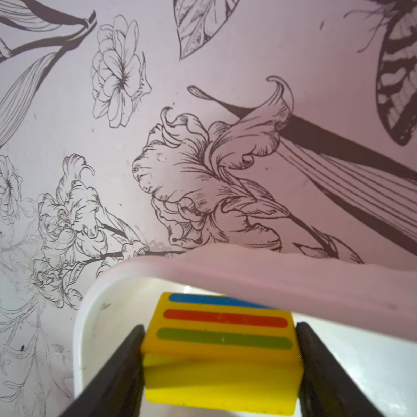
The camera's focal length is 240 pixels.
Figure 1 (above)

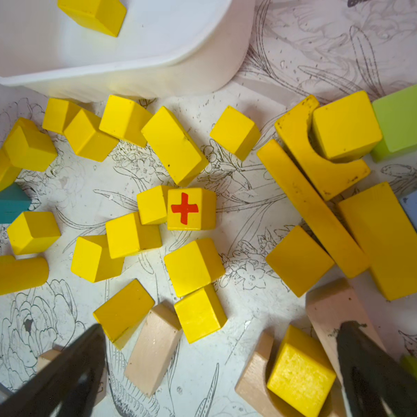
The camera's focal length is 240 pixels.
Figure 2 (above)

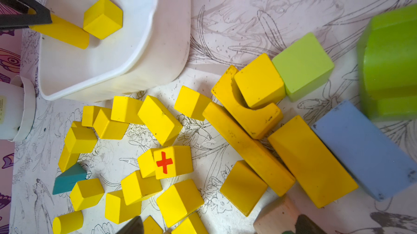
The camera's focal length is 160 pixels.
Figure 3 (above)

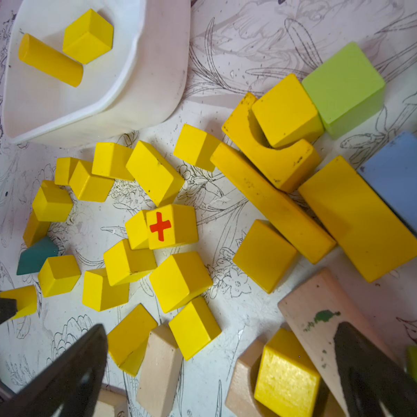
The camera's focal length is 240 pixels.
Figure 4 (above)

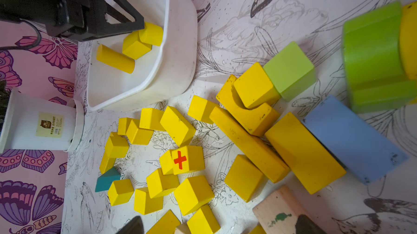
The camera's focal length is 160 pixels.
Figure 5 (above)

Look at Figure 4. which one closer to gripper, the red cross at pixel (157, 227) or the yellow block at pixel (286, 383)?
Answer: the yellow block
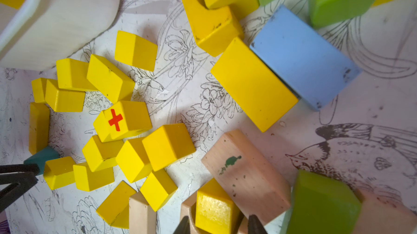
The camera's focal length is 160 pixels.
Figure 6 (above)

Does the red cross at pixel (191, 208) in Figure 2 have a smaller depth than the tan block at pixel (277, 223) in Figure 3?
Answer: no
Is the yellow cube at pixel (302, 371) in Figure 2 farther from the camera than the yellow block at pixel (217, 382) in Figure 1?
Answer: yes
